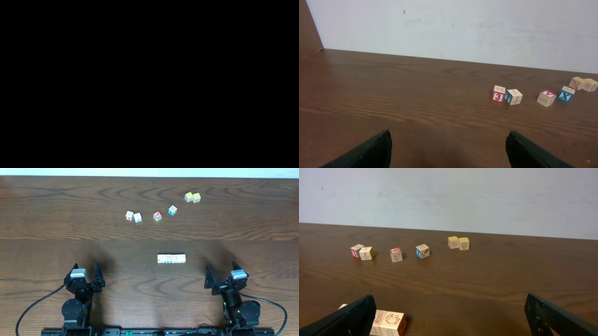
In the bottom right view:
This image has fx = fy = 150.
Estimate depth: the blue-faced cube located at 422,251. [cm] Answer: Roughly 43.2 centimeters
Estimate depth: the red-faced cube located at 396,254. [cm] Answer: Roughly 42.4 centimeters
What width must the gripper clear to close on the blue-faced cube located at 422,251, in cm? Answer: Roughly 3.8 centimeters
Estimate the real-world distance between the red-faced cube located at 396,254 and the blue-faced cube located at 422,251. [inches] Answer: Roughly 2.9 inches
